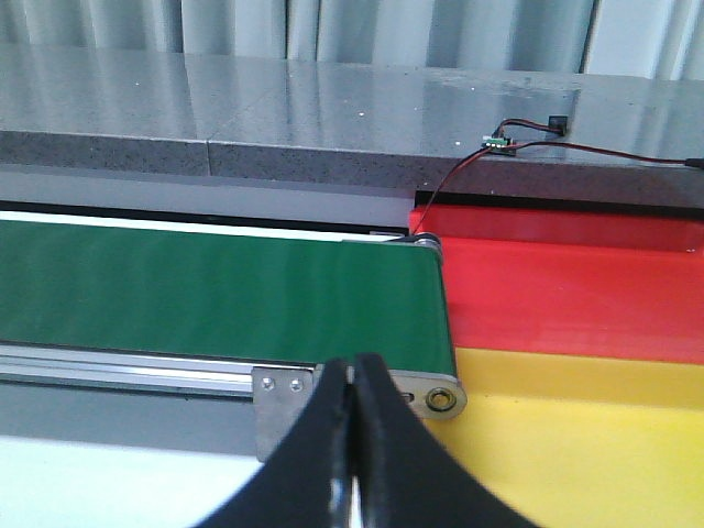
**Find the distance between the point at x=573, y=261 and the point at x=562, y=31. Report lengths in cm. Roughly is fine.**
77

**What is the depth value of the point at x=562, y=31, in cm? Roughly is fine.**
113

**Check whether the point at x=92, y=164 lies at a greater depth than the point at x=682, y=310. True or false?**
true

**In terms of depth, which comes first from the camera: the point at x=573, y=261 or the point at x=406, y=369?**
point at x=406, y=369

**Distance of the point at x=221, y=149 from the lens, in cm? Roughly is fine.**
56

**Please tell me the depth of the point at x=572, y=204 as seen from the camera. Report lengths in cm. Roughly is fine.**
58

